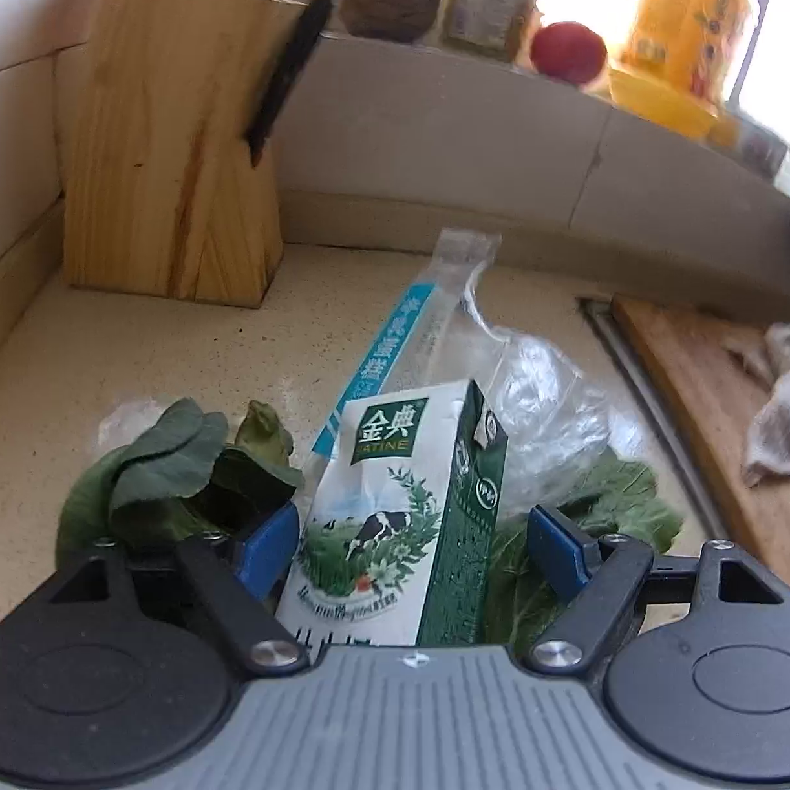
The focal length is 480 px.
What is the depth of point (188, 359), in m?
0.263
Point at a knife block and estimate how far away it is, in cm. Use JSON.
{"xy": [171, 210], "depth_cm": 25.7}
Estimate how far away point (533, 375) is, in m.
0.205
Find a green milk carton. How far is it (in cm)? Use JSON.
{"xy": [394, 549], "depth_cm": 12.7}
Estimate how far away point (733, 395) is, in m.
0.306
